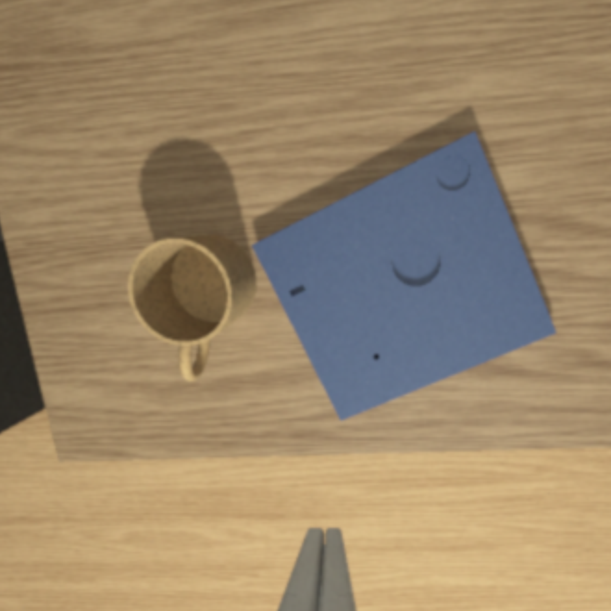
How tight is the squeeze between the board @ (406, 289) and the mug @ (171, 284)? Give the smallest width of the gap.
1.2 cm
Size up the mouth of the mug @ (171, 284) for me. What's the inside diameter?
7.5 cm
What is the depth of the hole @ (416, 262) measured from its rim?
0.6 cm
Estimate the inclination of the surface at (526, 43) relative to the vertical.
90 degrees
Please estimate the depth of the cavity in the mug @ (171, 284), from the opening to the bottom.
6.7 cm
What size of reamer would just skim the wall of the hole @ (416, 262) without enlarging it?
3.8 cm
